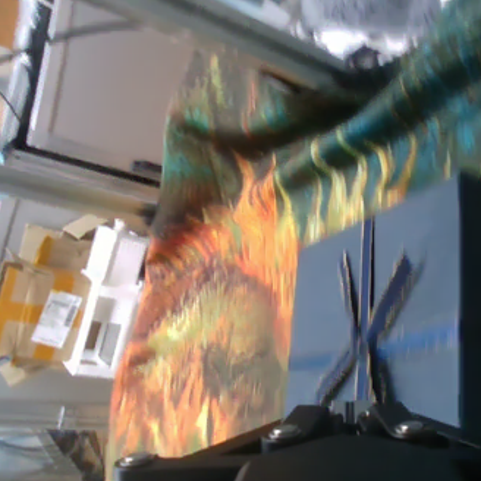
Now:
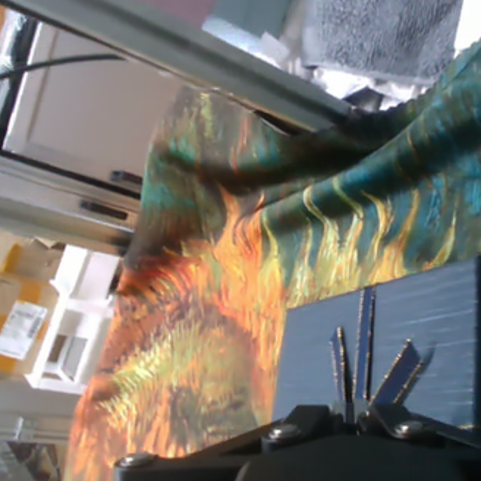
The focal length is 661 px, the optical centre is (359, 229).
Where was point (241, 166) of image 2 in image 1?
[252, 129]
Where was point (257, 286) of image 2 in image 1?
[274, 243]
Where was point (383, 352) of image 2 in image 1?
[383, 270]
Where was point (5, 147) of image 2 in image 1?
[29, 142]
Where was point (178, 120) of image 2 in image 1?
[191, 91]
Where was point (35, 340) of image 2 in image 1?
[72, 328]
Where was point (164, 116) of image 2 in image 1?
[178, 87]
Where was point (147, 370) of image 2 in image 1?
[179, 331]
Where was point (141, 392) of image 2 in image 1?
[175, 353]
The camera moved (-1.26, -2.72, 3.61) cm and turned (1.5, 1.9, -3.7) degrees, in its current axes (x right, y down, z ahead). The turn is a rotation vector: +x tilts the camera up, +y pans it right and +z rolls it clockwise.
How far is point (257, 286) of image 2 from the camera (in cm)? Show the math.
Same point in image 1: (274, 243)
Lens distortion: small
Without the rotation = (274, 243) rotated by (-1.5, -1.9, 3.7) degrees = (250, 254)
Disparity in y = 254 - 286 = -32 px
Pixels from centre = 254 - 229 = 25 px
Depth = (focal length * move down - pixels from centre * move ahead) / disparity = (661 * (-2.72) - 25 * 3.61) / (-32) = (-1797.92 - 90.25) / (-32) = -1888.17 / (-32) = 59.0 cm
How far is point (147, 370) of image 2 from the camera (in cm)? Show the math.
Same point in image 1: (179, 331)
Lens distortion: small
Without the rotation = (179, 331) rotated by (-1.5, -1.9, 3.7) degrees = (148, 337)
Disparity in y = 337 - 370 = -33 px
Pixels from centre = 337 - 229 = 108 px
Depth = (focal length * move down - pixels from centre * move ahead) / disparity = (661 * (-2.72) - 108 * 3.61) / (-33) = (-1797.92 - 389.88) / (-33) = -2187.8 / (-33) = 66.3 cm
